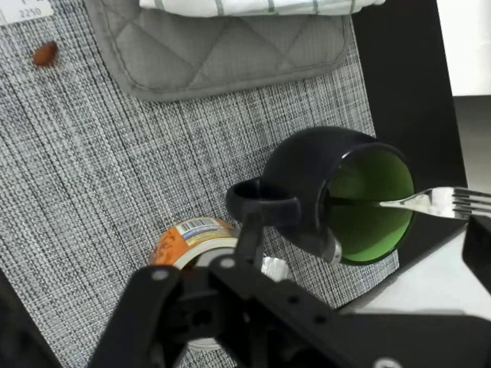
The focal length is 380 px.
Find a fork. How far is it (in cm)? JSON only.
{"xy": [448, 202], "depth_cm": 25.2}
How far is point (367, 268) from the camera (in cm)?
40.0
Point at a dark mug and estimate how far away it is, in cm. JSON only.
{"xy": [330, 161], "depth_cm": 23.8}
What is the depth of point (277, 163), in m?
0.282
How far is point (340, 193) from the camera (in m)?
0.288
